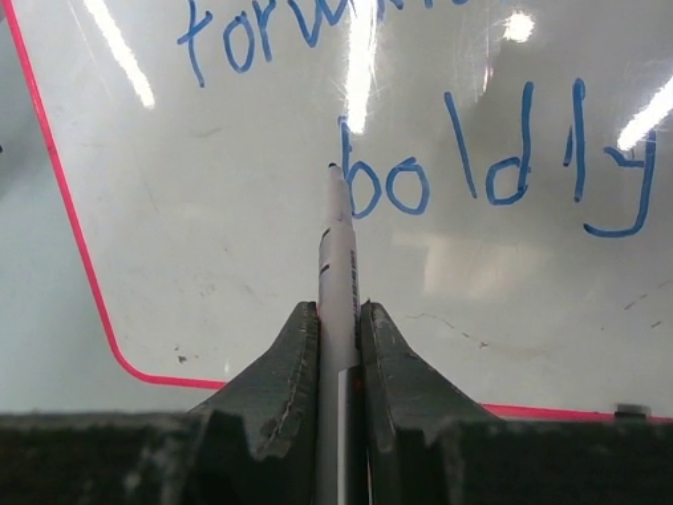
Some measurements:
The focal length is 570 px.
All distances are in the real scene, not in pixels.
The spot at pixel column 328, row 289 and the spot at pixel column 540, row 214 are 14.8 centimetres apart.
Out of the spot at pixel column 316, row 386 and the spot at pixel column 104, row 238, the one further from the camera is the spot at pixel column 104, row 238.
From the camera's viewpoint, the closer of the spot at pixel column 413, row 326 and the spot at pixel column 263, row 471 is the spot at pixel column 263, row 471.
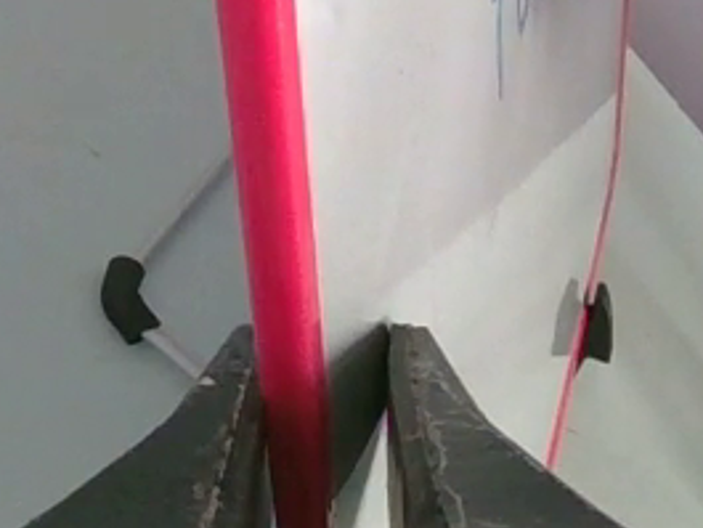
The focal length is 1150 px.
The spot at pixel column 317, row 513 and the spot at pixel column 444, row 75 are 6.4 centimetres apart.
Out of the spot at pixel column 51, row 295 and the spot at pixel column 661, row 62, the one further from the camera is the spot at pixel column 661, row 62.
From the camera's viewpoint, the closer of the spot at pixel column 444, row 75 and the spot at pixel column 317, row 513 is the spot at pixel column 317, row 513.
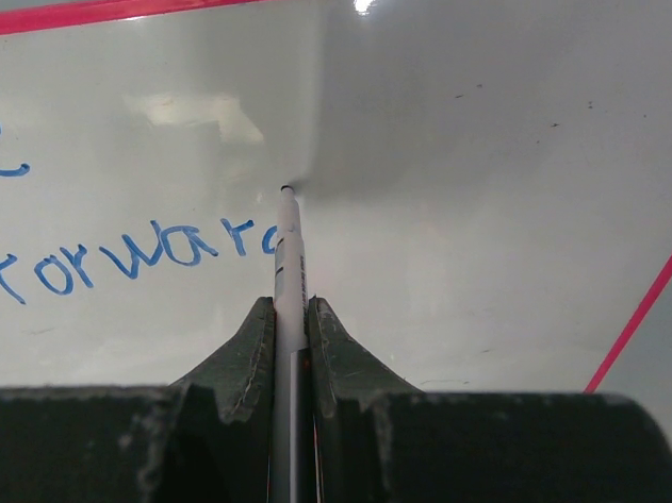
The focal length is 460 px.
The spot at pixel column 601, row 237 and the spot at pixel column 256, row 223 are 15.1 centimetres apart.
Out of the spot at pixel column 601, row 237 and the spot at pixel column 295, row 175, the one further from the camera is the spot at pixel column 601, row 237.
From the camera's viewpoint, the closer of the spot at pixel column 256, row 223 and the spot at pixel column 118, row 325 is the spot at pixel column 256, row 223.
